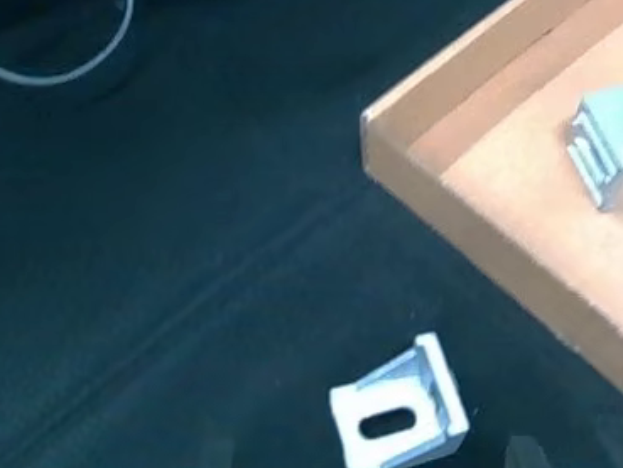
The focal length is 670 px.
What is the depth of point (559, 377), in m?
0.258
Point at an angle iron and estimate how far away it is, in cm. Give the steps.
Pixel: (399, 408)
Edges: (381, 367), (414, 464)
Span in the image = sqrt((414 - 381)**2 + (464 - 367)**2) = 102 px
Physical span ~ 3.6 cm
Depth = focal length * physical span / span in the image = 670 * 3.6 / 102 = 23.6 cm
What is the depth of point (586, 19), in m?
0.349
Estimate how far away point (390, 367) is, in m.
0.241
